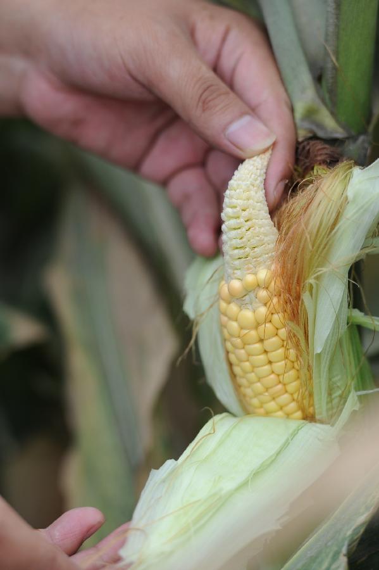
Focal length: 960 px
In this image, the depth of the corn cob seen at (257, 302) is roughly 37 cm.
